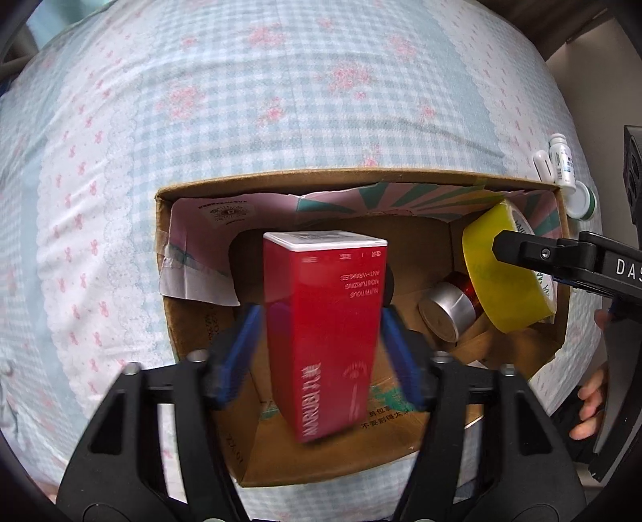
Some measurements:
Let me know the depth of the spot at (351, 157). No need to be exact.
About 20cm.
From where this photo was taken, how far away is the spot at (153, 168)? No need to be exact.
About 17cm.
Range to the spot at (351, 335)? No need to be exact.
About 10cm.
How far away does the spot at (309, 400) sit from the point where this was shot? No need to be exact.
About 10cm.
What's the camera depth reading for the spot at (131, 300)? No need to be exact.
About 17cm.
